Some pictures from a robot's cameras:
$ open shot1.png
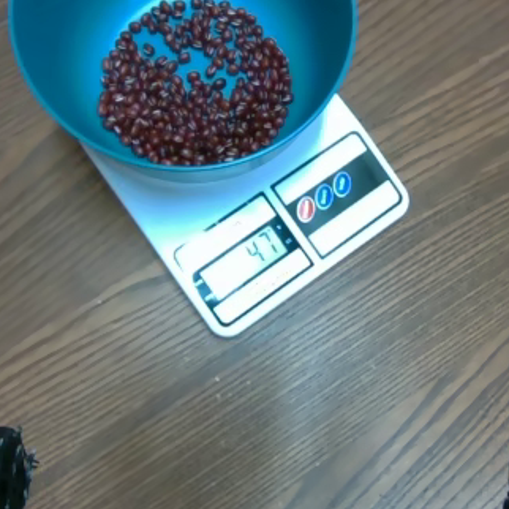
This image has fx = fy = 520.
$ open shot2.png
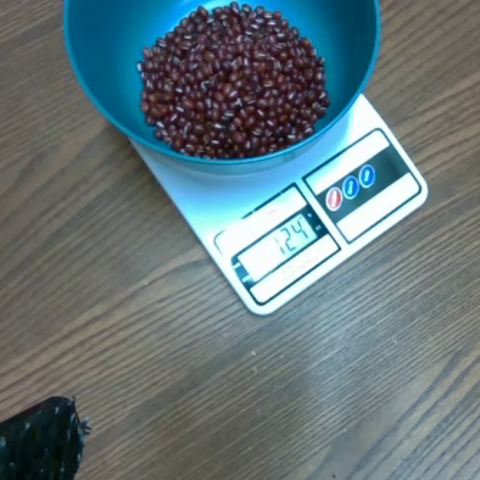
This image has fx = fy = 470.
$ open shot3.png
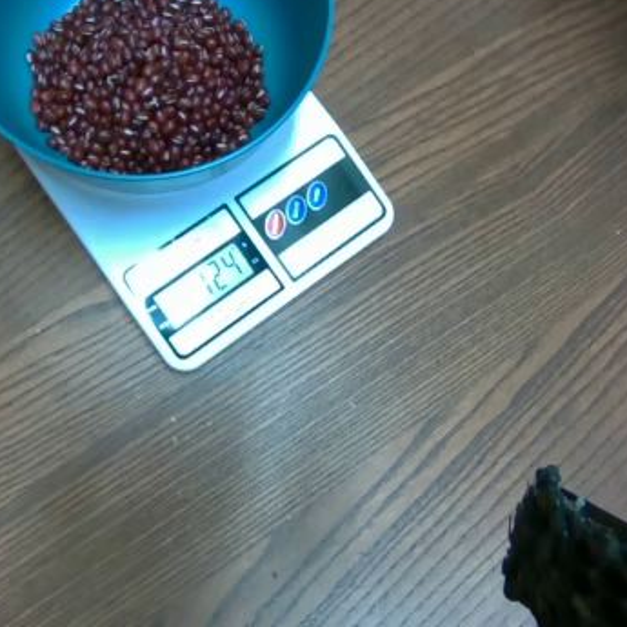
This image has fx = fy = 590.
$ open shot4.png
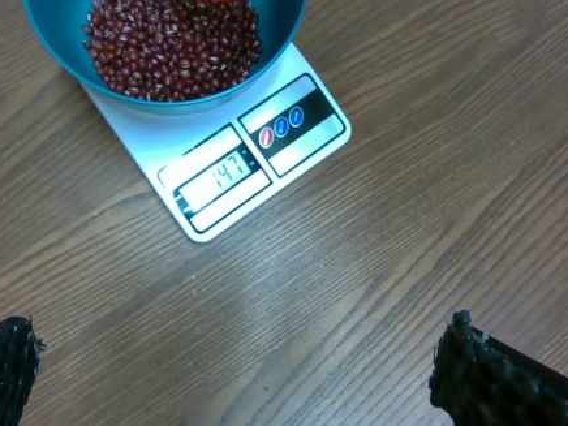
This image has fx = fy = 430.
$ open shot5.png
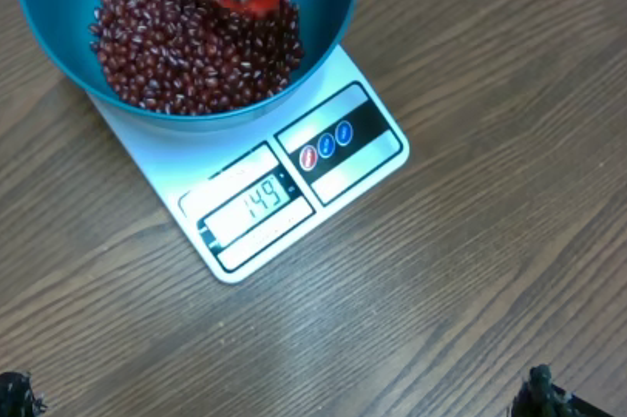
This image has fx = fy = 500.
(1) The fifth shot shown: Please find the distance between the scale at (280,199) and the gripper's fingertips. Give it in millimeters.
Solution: 225 millimetres
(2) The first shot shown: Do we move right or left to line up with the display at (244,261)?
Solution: left
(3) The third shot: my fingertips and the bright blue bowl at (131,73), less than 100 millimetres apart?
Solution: no
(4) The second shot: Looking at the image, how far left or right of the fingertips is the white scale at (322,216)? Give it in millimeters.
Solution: 10 millimetres to the right
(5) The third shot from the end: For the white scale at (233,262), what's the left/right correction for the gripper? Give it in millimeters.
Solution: 5 millimetres to the left
